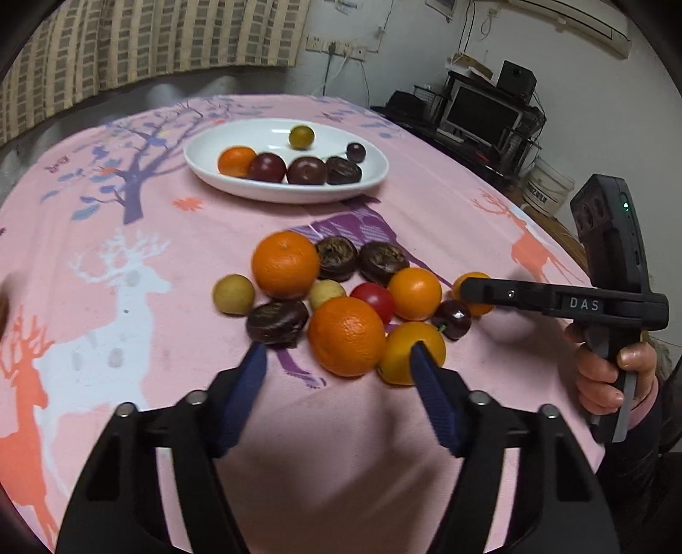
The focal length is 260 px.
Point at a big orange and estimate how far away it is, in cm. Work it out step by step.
Pixel: (346, 337)
Edge pixels: (308, 325), (384, 348)
Apparent size = √((384 − 308)² + (348 − 325)²) = 79 px
True size ≈ 4.1 cm
Depth = focal length × true size ÷ apparent size = 260 × 4.1 ÷ 79 = 13.5 cm
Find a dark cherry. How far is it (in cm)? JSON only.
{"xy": [453, 318], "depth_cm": 17.1}
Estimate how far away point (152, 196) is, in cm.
21.8
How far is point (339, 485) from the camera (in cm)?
10.2
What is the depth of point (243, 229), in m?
0.211
